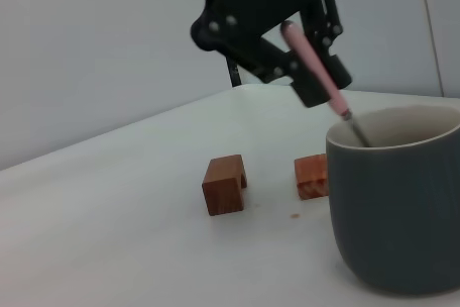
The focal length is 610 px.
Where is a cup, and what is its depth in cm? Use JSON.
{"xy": [416, 207], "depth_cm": 32.5}
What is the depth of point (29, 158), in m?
0.855
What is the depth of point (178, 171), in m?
0.652
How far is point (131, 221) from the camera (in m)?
0.542
